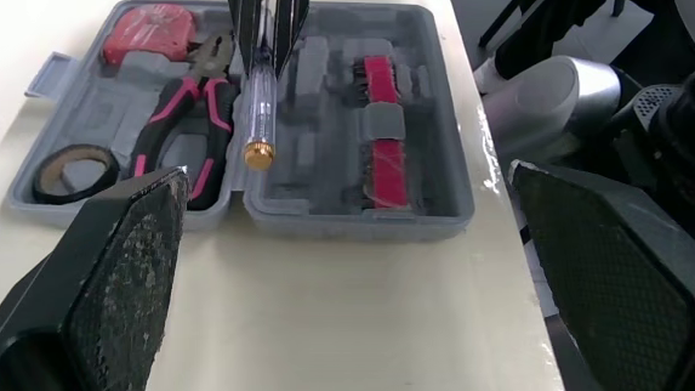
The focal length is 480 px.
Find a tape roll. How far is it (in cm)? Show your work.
Pixel: (49, 171)
Endpoints: (32, 194), (111, 155)
Apparent span = sqrt((111 - 32)^2 + (194 - 155)^2) = 88 px
Actual span: about 4.5 cm
Depth = focal length * actual span / apparent span = 480 * 4.5 / 88 = 24.5 cm
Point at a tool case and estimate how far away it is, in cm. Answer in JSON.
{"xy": [311, 196], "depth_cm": 25.6}
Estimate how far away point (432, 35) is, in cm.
32.8
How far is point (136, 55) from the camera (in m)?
0.320
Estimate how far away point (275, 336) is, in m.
0.221
